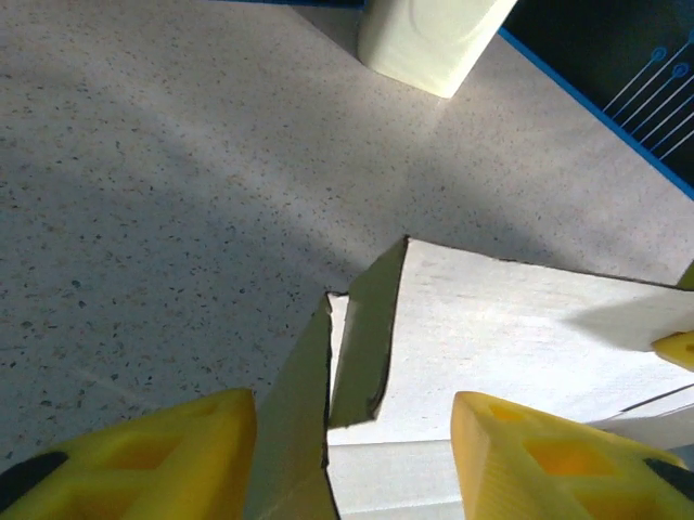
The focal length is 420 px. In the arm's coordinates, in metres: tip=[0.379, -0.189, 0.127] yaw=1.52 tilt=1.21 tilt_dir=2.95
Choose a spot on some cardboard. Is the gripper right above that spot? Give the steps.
Cardboard: at (437, 322)
Where the gripper would land: (254, 506)
Offset right in the image ≈ 0.018 m
Offset up in the image ≈ 0.021 m
Image right, in the arm's axes = (cos(yaw), sin(yaw)) = (cos(1.52), sin(1.52)) = (0.051, 0.999)
Image up, in the arm's axes = (-sin(yaw), cos(yaw)) = (-0.999, 0.051)
Move = offset right × image right + offset up × image up = 0.018 × (0.051, 0.999) + 0.021 × (-0.999, 0.051) = (-0.020, 0.019) m
New position = tip + move = (0.379, -0.189) + (-0.020, 0.019) = (0.359, -0.170) m
Length of the move = √((-0.020)² + 0.019²) = 0.028 m
Lined up (within 0.02 m)? 0.028 ≥ 0.02, so no
